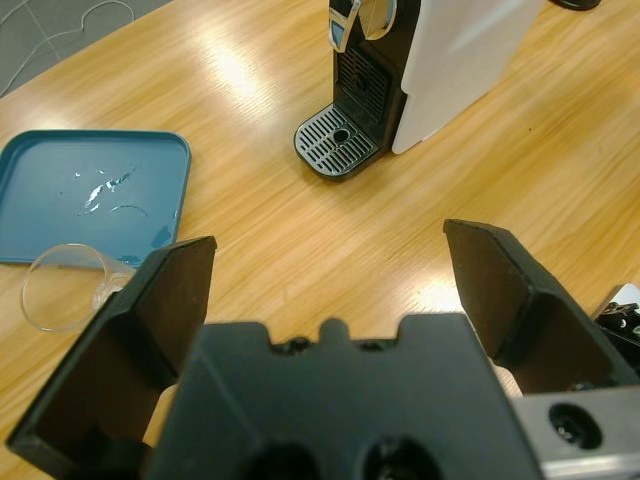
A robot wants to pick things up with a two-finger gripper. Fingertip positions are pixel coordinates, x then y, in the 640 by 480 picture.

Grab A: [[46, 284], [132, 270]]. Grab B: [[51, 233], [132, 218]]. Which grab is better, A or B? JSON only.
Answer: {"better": "A", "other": "misses"}

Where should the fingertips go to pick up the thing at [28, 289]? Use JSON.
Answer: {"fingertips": [[56, 341], [103, 243]]}

